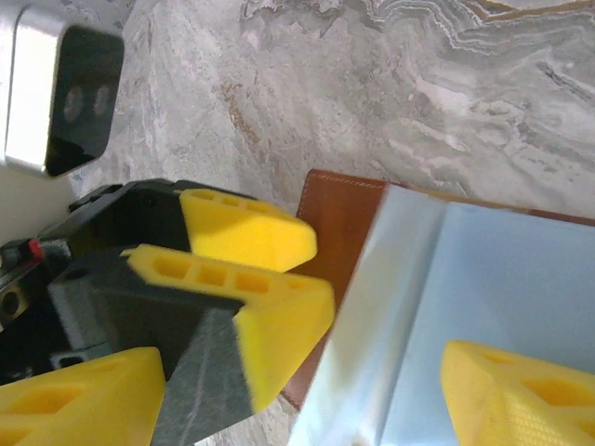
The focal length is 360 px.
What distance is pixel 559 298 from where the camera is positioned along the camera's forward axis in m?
0.104

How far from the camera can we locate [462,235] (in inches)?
4.94

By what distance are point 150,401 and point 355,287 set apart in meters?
0.087

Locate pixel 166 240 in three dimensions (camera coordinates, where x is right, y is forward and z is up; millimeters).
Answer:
(-58, 161, -7)

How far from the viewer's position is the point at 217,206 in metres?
0.157

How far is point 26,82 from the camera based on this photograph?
9.4 centimetres

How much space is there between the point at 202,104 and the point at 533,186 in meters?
0.236

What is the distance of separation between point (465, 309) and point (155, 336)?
3.80 inches

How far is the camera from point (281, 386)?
10.5cm

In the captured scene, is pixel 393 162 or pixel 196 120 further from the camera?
pixel 196 120

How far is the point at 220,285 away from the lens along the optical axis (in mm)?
108

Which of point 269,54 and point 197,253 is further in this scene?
point 269,54

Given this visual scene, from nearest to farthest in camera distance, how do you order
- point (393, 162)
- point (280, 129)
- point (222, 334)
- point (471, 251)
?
point (222, 334) → point (471, 251) → point (393, 162) → point (280, 129)

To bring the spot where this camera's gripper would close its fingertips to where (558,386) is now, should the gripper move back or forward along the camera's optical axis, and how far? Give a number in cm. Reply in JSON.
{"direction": "back", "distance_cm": 2.2}

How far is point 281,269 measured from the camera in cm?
16.8

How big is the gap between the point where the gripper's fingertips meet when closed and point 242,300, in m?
0.022

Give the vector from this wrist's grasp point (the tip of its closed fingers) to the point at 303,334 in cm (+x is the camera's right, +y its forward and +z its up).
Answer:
(0.0, 1.6, 0.2)

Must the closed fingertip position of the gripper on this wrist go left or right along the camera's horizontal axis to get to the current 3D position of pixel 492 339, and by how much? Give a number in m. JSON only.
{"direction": "right", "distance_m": 0.060}

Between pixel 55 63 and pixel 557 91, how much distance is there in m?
0.144

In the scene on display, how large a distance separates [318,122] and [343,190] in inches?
1.73

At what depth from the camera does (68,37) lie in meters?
0.094

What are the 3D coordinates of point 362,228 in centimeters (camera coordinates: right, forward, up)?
(2.7, 15.3, -0.2)

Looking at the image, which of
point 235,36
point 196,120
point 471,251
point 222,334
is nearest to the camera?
point 222,334

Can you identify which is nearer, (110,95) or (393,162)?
(110,95)

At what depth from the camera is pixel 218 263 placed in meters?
0.109

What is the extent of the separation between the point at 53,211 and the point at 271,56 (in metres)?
0.151

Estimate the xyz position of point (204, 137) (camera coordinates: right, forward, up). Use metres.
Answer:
(-0.070, 0.270, 0.064)
